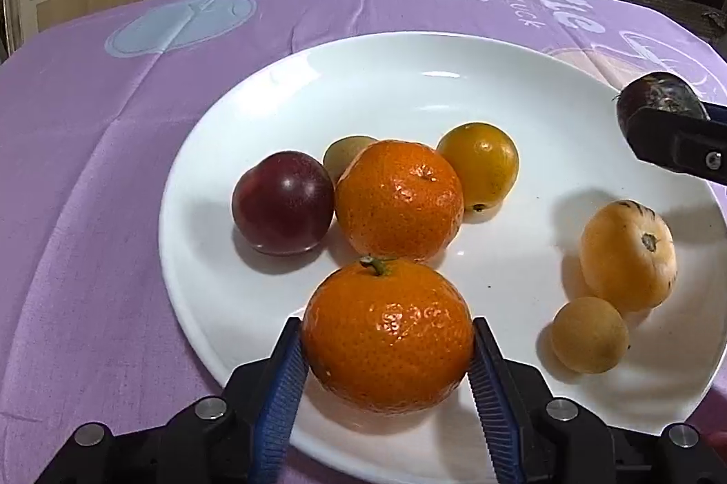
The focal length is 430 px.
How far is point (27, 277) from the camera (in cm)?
16.2
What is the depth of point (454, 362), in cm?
10.0
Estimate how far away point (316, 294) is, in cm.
11.0
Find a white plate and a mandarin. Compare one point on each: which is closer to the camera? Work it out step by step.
White plate: at (399, 85), depth ≈ 25.0 cm
Mandarin: at (387, 334), depth ≈ 9.5 cm
Compare the depths: 9.5 < 25.0
Closer: mandarin
